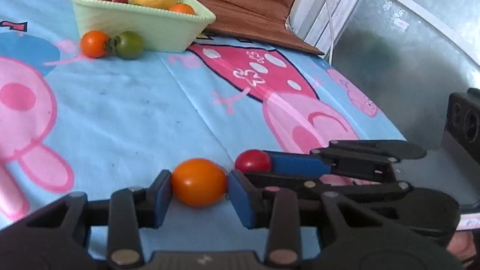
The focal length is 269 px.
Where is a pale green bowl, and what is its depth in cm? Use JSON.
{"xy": [139, 28], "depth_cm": 26.4}
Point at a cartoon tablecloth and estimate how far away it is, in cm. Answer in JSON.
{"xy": [125, 111], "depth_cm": 20.3}
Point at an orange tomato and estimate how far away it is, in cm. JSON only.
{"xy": [94, 44], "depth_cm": 23.2}
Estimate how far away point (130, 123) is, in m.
0.195
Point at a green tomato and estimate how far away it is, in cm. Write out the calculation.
Pixel: (130, 45)
Edges: (113, 50), (143, 40)
Size in pixels = sqrt((143 - 113)^2 + (50 - 40)^2) = 32 px
Actual size: about 3.2 cm
Depth = focal length * actual size / size in pixels = 269 * 3.2 / 32 = 26.9 cm
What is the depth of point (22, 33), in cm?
23.5
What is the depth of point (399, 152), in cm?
16.9
